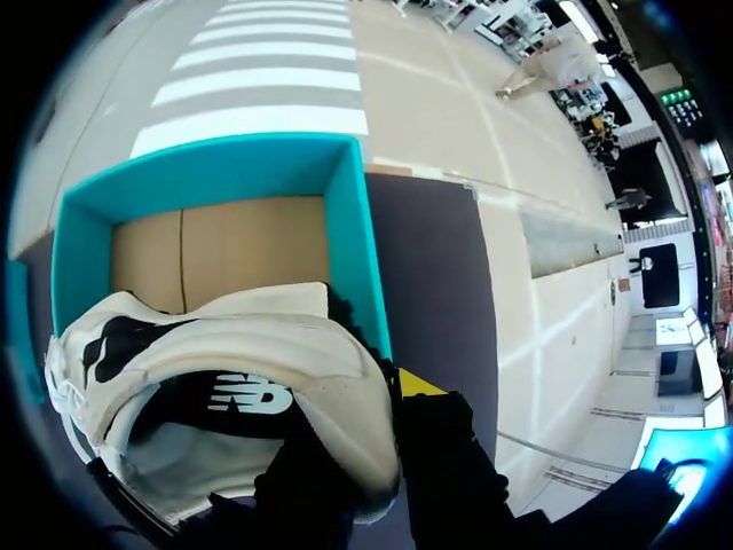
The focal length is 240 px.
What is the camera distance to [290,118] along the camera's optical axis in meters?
1.038

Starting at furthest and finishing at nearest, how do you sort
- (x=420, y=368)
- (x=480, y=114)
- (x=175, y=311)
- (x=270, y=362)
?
(x=480, y=114) > (x=420, y=368) > (x=175, y=311) > (x=270, y=362)

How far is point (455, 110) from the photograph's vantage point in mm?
1625

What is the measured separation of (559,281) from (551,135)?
8.549ft

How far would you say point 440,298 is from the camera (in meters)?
0.402

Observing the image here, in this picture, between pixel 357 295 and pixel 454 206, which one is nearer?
pixel 357 295

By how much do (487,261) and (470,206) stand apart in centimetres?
11.9

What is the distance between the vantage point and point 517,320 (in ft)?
5.285

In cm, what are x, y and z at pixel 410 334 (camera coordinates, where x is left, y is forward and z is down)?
(-4.5, 37.2, 8.2)

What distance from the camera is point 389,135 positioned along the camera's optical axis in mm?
1312

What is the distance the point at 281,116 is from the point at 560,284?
2.758 metres

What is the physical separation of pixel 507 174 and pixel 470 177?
1.867ft

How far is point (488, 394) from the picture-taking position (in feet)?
1.435

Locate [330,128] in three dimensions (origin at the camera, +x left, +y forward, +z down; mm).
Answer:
(289, 1132, -855)

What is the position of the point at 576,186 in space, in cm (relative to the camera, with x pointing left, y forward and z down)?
(-319.0, 276.5, -157.2)

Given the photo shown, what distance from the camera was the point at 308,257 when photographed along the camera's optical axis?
12.19 inches

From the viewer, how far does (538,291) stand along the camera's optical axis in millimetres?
1784

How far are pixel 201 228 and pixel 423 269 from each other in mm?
343

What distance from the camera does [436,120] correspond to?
150.5cm

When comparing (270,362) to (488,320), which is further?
(488,320)

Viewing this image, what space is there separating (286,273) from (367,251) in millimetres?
146

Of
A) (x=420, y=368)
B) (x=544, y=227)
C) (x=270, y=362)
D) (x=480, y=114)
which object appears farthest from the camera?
(x=544, y=227)

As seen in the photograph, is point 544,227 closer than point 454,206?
No
